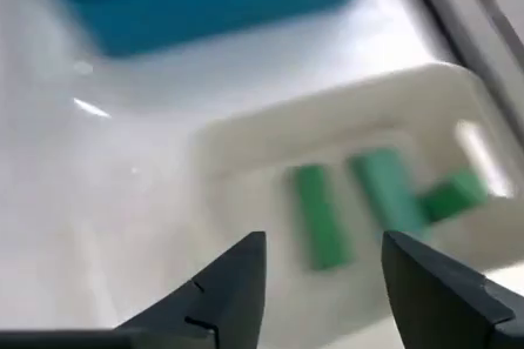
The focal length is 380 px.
If y counts upward from the bottom of the image, does min(y of the green block seen at [327, 237], y of the green bar seen at [378, 169]) equal the y of the green block seen at [327, 237]? Return JSON. -> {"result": "yes"}
Which of the green bar seen at [378, 169] or the green block seen at [327, 237] survives longer if the picture is cropped downward from its top? Return JSON. -> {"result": "the green block"}
